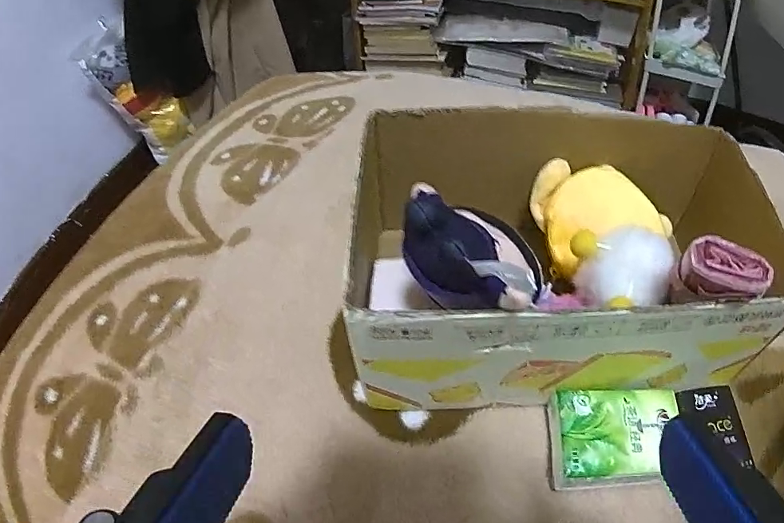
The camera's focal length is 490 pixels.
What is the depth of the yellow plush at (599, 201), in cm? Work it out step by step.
Real size ~ 6.9 cm
Opposite edges: (539, 228), (636, 186)
Size in pixels = sqrt((636 - 539)**2 + (228 - 186)**2) = 106 px
Distance from the camera = focal length * real size / size in pixels = 490 * 6.9 / 106 = 31.9 cm
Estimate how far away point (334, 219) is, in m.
0.38
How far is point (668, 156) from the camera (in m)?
0.31
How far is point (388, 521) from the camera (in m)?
0.24
